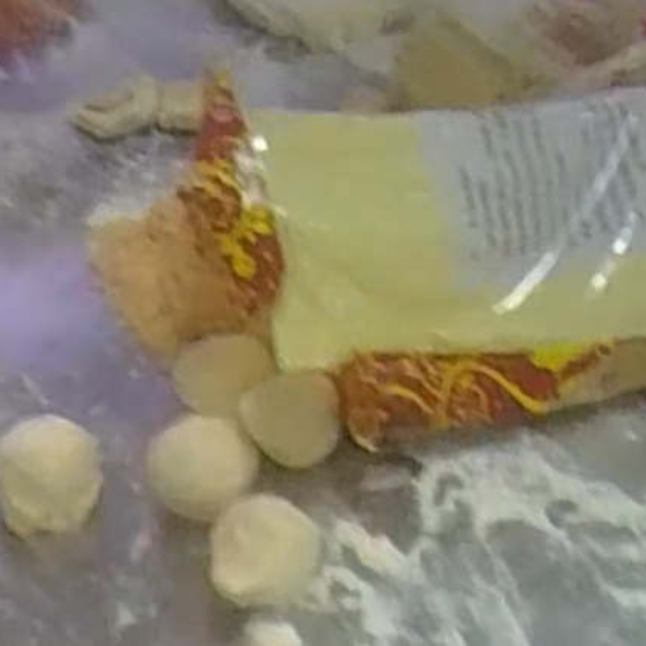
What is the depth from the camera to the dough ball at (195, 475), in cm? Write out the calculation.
Edge pixels: (145, 468), (258, 468)
Physical span parallel to the image plane ≈ 5.1 cm
Apparent span = 258 − 145 = 113 px
Focal length ≈ 1100 px
Distance from the camera = focal length × physical span ÷ apparent span = 1100 × 5.1 ÷ 113 = 49.6 cm
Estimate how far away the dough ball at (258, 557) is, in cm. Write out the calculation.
Edge pixels: (264, 493), (264, 606)
Physical span parallel to the image plane ≈ 4.7 cm
Apparent span = 606 − 493 = 113 px
Distance from the camera = focal length × physical span ÷ apparent span = 1100 × 4.7 ÷ 113 = 45.8 cm
